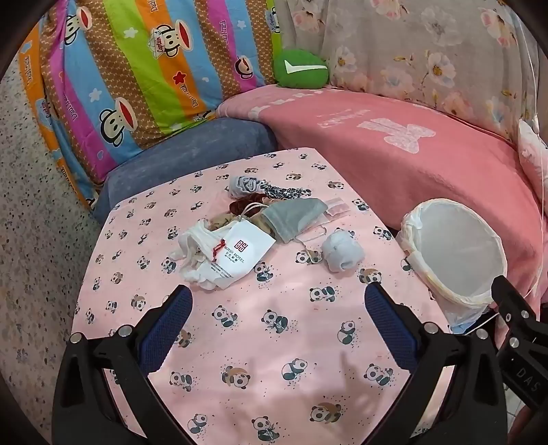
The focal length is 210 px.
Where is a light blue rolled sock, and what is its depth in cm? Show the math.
Pixel: (343, 251)
Opposite edges: (327, 236), (354, 268)
Size in the image = √((354 − 327)² + (268 − 236)²) = 42 px
Actual size ≈ 5.8 cm
Distance = focal length × actual size / size in the image = 210 × 5.8 / 42 = 29.0 cm
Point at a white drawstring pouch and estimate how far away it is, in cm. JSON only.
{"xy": [245, 253], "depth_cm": 30.0}
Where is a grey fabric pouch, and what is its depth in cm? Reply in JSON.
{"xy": [295, 216], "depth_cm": 33.6}
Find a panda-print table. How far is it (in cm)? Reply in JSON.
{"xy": [239, 342], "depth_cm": 23.8}
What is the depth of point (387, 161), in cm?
47.7
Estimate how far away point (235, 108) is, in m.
0.93
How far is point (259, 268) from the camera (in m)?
0.32
